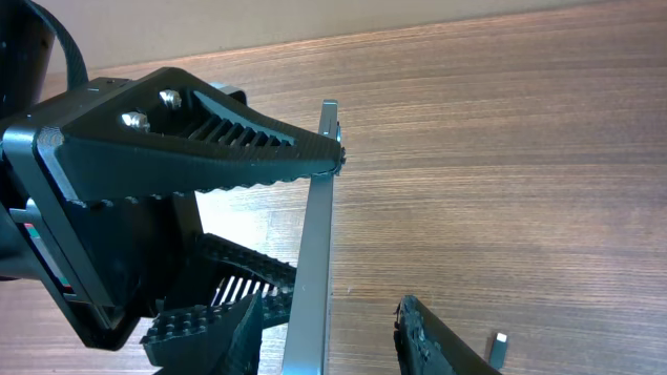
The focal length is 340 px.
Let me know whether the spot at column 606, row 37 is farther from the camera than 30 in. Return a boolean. false
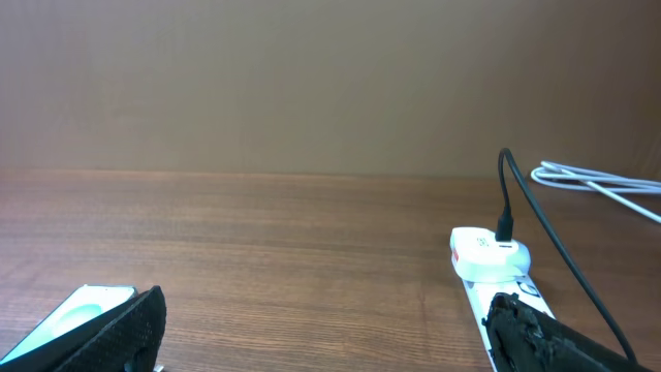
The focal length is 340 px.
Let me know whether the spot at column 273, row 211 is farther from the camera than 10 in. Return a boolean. true
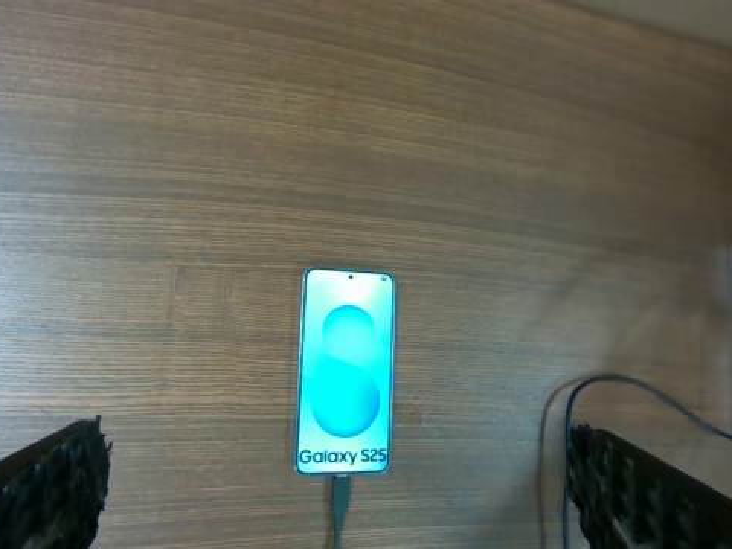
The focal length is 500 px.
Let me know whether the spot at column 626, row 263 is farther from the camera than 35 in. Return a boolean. false
